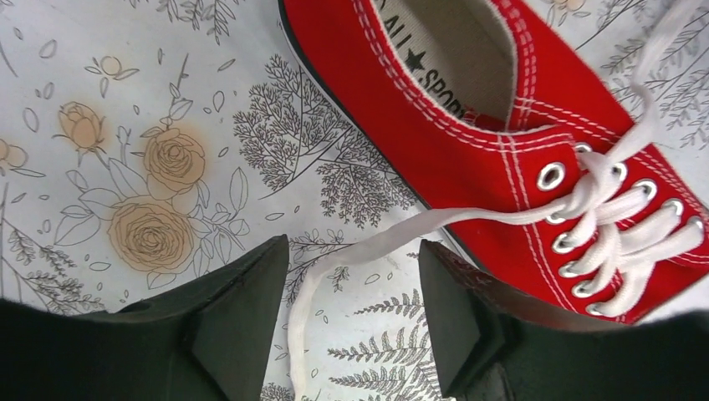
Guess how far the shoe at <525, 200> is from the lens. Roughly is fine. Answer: 11 centimetres
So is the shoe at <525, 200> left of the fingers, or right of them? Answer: Right
